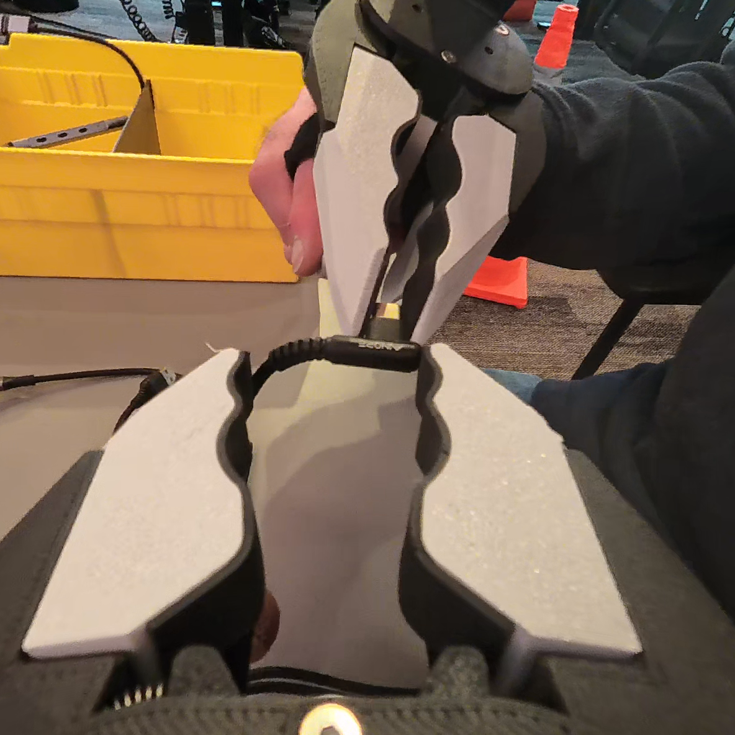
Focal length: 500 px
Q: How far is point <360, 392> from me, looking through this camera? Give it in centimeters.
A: 33.1 cm.
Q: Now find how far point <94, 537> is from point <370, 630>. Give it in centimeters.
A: 19.3 cm.
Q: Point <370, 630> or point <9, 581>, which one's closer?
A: Point <9, 581>.
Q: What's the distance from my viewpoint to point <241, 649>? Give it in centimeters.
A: 20.4 cm.
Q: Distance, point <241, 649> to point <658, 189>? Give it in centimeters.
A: 34.6 cm.
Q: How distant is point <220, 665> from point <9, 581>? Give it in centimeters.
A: 3.3 cm.
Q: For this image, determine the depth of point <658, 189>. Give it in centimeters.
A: 32.6 cm.
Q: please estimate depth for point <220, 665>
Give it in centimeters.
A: 5.5 cm.
